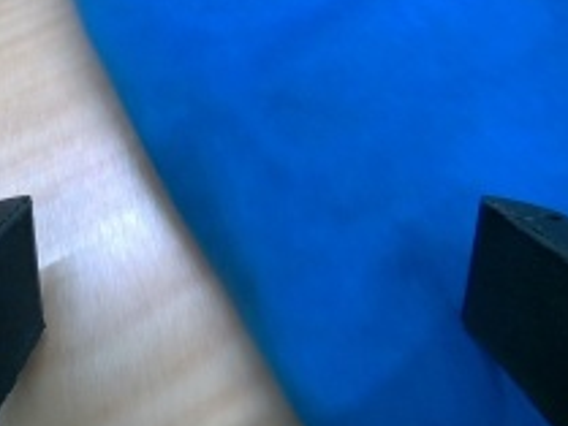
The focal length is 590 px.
Query: How far is the surface at (422, 6) from me, looking through this camera? Measure in cm.
Result: 13.1 cm.
Query: What's the range from the camera to the surface at (449, 101)? Measure in cm.
Result: 11.9 cm.
Query: The surface at (112, 250) and the surface at (547, 291): which is further from the camera?
Result: The surface at (112, 250).
Query: Distance of the surface at (409, 394) from the lens? Measure in cm.
Result: 9.3 cm.
Query: The surface at (235, 229) — depth? Measure in cm.
Result: 9.8 cm.
Query: How far do you reckon the surface at (493, 264) is from the surface at (409, 394)? Measure in cm.
Result: 2.3 cm.
Query: How far does the surface at (449, 101) sit from the surface at (422, 6)? Measure in cm.
Result: 2.6 cm.
